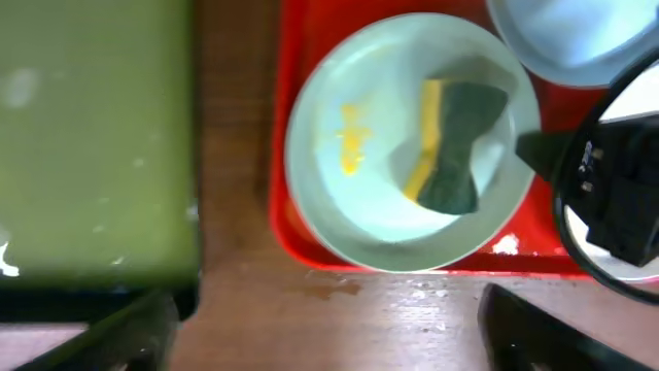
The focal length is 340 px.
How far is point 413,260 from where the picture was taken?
0.889 ft

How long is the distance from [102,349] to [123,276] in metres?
0.225

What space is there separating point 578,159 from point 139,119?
0.285 meters

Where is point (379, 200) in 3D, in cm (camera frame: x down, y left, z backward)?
(1.1, -3.8, -26.6)

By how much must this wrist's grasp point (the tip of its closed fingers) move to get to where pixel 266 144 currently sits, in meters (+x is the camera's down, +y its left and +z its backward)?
(-0.064, 0.047, -0.151)

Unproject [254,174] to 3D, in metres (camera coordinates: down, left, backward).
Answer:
(-0.009, 0.058, -0.251)

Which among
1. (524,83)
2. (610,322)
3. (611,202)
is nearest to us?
(611,202)

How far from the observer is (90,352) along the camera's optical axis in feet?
0.208

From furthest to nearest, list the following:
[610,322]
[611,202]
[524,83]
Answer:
[610,322]
[524,83]
[611,202]

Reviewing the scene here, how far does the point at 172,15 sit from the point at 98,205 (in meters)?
0.143

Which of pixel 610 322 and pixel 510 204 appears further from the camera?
pixel 610 322

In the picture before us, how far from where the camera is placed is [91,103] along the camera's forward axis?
0.726 ft

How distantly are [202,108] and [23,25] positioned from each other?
0.113 meters

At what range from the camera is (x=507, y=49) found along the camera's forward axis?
22.8cm

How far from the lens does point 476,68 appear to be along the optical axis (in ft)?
0.793

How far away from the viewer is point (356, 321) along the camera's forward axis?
298mm

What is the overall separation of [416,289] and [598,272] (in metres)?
0.132

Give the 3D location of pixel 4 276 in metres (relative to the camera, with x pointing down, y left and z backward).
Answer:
(0.066, 0.240, -0.243)

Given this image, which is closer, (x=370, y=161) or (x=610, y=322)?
(x=370, y=161)

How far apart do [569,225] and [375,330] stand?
17.9 centimetres

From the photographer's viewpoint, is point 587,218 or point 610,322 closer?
point 587,218

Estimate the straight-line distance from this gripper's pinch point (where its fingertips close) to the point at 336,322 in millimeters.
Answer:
218

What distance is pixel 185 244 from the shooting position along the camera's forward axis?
0.255 meters

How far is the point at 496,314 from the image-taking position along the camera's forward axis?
0.285 feet

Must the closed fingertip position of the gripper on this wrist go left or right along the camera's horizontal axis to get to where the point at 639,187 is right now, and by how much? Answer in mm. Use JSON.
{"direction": "right", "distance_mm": 156}

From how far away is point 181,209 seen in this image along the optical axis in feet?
0.812

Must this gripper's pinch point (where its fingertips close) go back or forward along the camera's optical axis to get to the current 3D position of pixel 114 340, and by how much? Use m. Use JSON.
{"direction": "back", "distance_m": 0.025}
